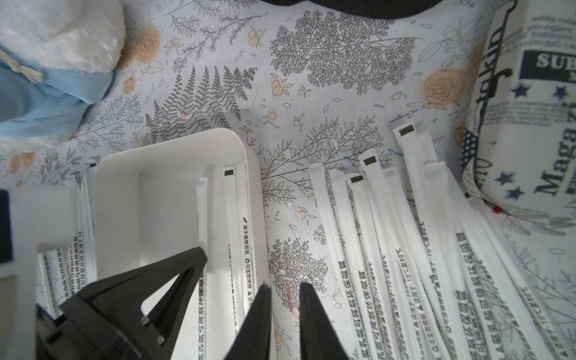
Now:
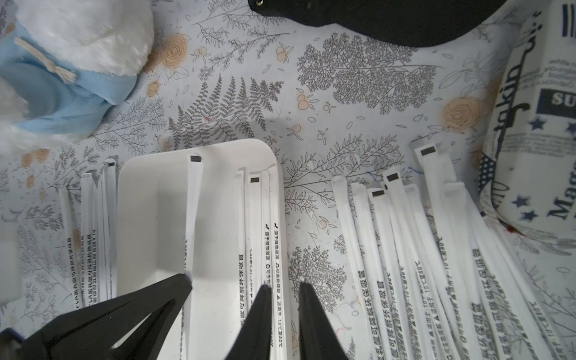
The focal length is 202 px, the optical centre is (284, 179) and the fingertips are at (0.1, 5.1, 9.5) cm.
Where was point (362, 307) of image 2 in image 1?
[344, 299]
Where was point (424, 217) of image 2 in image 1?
[405, 201]
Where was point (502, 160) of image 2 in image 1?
[484, 135]
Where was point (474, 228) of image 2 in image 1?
[458, 210]
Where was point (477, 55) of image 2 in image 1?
[459, 22]
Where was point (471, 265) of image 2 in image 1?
[455, 251]
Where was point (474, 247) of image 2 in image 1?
[458, 231]
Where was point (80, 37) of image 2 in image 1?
[39, 33]
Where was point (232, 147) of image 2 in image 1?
[203, 139]
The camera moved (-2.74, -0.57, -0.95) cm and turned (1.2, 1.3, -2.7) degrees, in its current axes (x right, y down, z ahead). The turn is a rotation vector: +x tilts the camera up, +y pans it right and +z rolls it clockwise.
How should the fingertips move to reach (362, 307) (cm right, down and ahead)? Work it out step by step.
Same point in image 1: (344, 299)
Lens distortion: small
With the camera's turn undone = (344, 299) rotated by (-1.2, -1.3, 2.7) degrees = (334, 307)
Shift in x = 334 - 362 = -28 px
Pixels from centre = 334 - 284 = 50 px
Depth = (focal length * move right - pixels from centre * move ahead) / shift = (202 * (-2.74) - 50 * (-0.95)) / (-28) = (-553.48 - (-47.5)) / (-28) = -505.98 / (-28) = 18.1 cm
Right of the camera: about 6.9 cm
Down from the camera: about 10.6 cm
From the fingertips = (right, down, depth) - fingertips = (6.9, 10.6, 18.1) - (0.1, 5.1, 9.5) = (6.8, 5.5, 8.6) cm
If I closed now, would that point be between the fingertips? no
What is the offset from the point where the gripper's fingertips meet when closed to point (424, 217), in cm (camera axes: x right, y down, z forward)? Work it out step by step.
Same point in image 1: (405, 201)
Lens distortion: small
With the camera's turn undone = (405, 201) rotated by (-1.2, -1.3, 2.7) degrees = (398, 210)
Shift in x = 398 - 424 = -26 px
Pixels from centre = 398 - 284 = 114 px
Depth = (focal length * move right - pixels from centre * move ahead) / shift = (202 * (-2.74) - 114 * (-0.95)) / (-26) = (-553.48 - (-108.3)) / (-26) = -445.18 / (-26) = 17.1 cm
Right of the camera: about 11.8 cm
Down from the camera: about 2.9 cm
From the fingertips = (right, down, depth) - fingertips = (11.8, 2.9, 17.1) - (0.1, 5.1, 9.5) = (11.7, -2.2, 7.6) cm
If I closed now, would that point be between the fingertips? no
